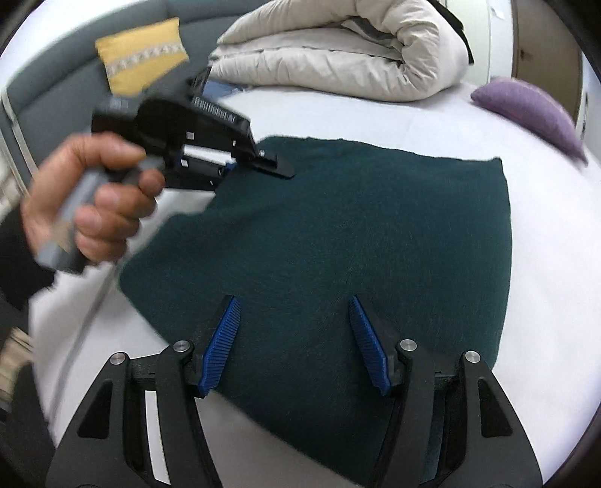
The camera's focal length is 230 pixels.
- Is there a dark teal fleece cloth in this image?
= yes
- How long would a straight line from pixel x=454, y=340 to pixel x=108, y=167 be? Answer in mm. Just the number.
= 239
